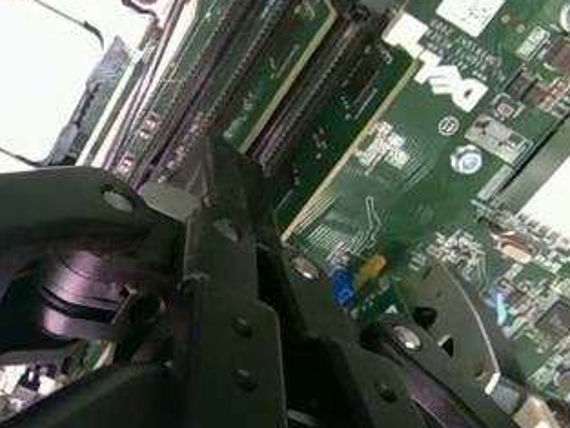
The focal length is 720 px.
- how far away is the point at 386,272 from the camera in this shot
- 20.5 cm
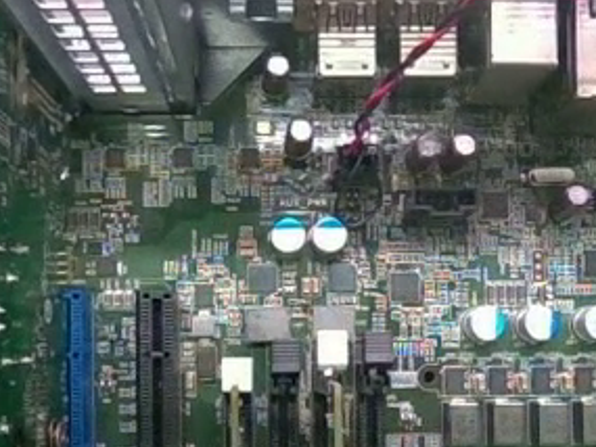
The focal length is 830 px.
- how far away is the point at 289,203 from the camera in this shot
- 19.9 cm
